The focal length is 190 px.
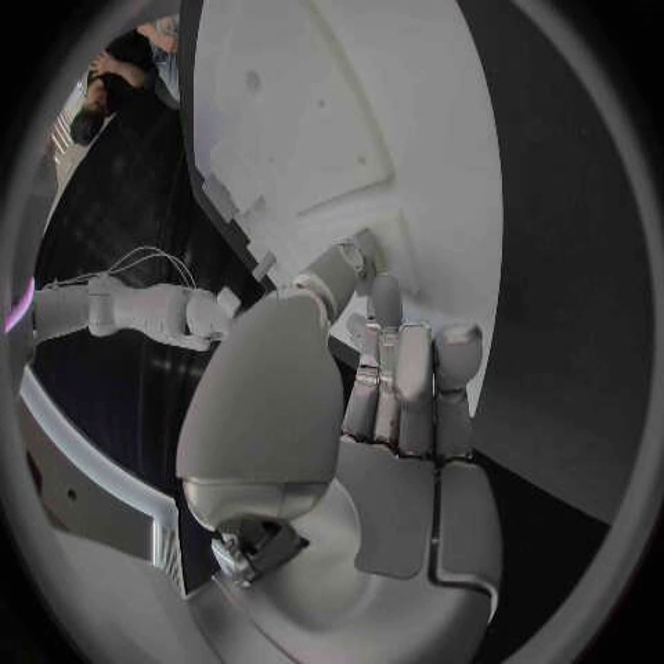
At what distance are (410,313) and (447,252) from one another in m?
0.061

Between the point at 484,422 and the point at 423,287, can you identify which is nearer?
the point at 423,287

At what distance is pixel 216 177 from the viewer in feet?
0.629

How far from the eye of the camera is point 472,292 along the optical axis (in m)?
0.090

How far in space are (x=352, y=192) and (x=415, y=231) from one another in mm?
43

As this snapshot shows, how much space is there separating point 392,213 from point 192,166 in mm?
464

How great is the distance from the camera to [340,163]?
8.6cm

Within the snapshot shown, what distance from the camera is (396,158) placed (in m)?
0.072

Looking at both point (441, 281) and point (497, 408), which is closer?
point (441, 281)

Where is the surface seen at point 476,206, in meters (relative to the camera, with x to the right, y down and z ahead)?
(0.061, -0.044, 0.061)

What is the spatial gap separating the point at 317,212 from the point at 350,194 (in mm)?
41

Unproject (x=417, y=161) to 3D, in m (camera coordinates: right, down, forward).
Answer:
(0.037, -0.062, 0.067)

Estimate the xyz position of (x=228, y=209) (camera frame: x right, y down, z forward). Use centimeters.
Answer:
(-14.8, -13.8, 21.9)

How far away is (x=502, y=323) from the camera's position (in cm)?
8.8

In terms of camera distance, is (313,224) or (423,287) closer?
(423,287)

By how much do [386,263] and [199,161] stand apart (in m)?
0.336

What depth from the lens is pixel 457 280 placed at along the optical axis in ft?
0.305

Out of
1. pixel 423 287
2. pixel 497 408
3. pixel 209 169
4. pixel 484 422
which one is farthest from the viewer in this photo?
pixel 209 169

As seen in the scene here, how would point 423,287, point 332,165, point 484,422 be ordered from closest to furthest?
1. point 332,165
2. point 423,287
3. point 484,422

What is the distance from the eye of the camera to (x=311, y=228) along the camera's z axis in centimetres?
15.9

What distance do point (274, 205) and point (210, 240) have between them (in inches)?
23.91

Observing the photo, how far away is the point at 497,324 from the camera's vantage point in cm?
9.1

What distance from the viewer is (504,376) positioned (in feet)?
0.364
